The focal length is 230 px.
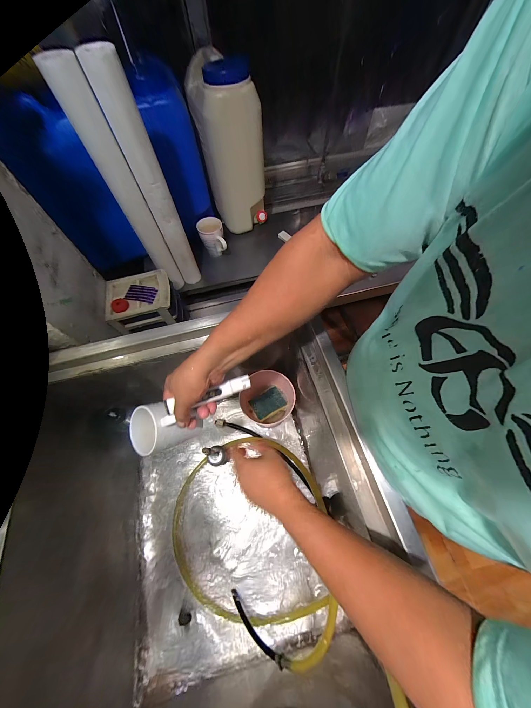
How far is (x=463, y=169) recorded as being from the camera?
0.518ft

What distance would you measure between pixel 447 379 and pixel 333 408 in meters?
0.20

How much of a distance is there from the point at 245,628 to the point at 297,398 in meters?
0.56

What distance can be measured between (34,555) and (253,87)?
1.28 metres

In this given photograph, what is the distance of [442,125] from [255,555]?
0.83 metres

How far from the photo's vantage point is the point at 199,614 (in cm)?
55.6

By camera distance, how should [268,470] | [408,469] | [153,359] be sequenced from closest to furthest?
1. [408,469]
2. [268,470]
3. [153,359]

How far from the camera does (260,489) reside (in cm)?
32.9

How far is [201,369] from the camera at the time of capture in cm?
31.8

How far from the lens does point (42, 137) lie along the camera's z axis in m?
0.56

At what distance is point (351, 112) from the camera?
1.30 m

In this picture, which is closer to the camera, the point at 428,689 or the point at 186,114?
the point at 428,689

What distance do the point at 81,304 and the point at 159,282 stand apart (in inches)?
7.36

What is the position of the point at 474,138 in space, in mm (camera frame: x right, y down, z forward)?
(133, -137, 146)

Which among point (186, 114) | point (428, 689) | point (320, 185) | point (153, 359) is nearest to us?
point (428, 689)

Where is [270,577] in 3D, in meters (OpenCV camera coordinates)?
(0.012, 0.562, 0.580)

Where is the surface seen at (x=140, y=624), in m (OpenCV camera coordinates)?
(-0.293, 0.636, 0.542)

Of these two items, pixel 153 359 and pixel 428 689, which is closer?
pixel 428 689

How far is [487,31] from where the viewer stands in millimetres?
137

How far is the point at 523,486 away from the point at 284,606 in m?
0.67

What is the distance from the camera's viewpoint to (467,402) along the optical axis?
20.0cm

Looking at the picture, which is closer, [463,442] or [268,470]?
[463,442]

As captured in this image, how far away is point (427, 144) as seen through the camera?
0.549ft
